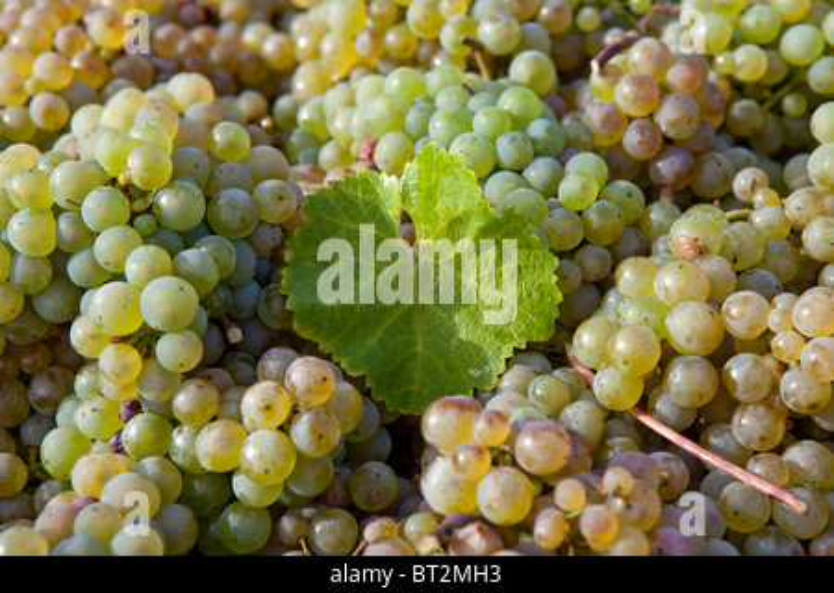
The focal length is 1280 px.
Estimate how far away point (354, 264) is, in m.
0.343
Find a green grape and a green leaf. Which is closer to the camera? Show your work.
Green grape: pixel (169, 304), depth ≈ 30.6 cm
Green leaf: pixel (442, 290), depth ≈ 34.0 cm
Compare the depths: 30.6 < 34.0
Closer: green grape
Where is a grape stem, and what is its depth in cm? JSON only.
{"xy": [699, 449], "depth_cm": 30.6}
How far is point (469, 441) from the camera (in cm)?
28.7
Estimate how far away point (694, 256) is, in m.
0.328
